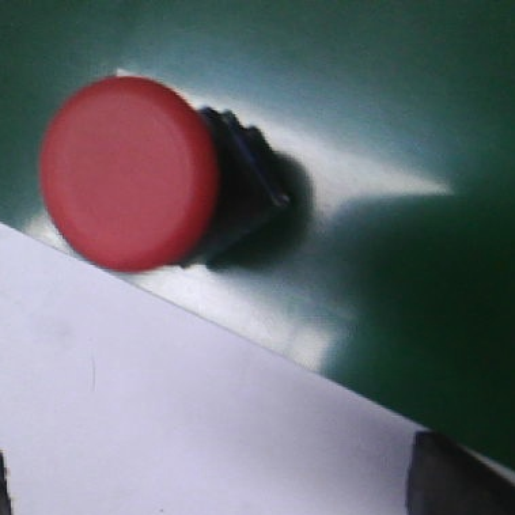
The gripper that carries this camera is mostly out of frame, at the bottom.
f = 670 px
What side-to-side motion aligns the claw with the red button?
Left 1.7 cm
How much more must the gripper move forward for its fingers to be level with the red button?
3.0 cm
